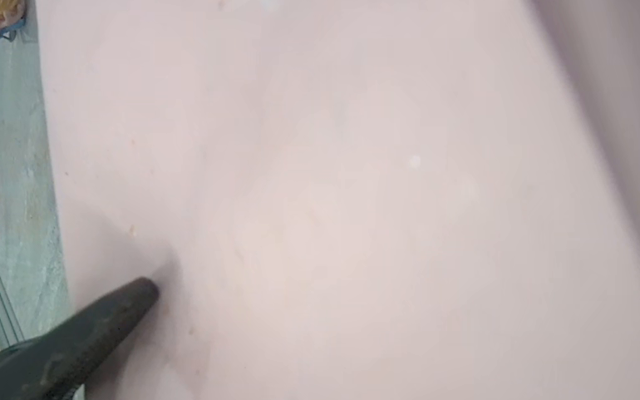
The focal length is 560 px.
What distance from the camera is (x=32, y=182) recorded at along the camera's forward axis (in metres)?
0.470

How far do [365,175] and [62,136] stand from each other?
11.6 cm

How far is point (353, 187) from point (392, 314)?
1.2cm

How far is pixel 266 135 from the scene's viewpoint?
6.8cm

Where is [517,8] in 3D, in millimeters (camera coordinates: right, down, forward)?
(14, -12, 44)

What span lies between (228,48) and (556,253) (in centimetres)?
5.2

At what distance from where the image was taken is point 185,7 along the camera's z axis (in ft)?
0.294

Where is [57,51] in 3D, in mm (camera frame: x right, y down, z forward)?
(-67, -34, 145)

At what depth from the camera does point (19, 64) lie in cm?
48.9

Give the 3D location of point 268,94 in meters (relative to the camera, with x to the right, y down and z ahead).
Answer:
(-0.006, -0.011, 0.068)

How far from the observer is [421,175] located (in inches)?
1.91

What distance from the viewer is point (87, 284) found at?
13.3 cm

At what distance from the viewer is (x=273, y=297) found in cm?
6.5

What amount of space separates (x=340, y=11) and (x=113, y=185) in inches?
3.11

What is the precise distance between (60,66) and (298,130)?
4.19 inches

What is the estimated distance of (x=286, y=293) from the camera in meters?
0.063

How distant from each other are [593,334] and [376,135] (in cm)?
2.4

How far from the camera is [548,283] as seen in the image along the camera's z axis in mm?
41
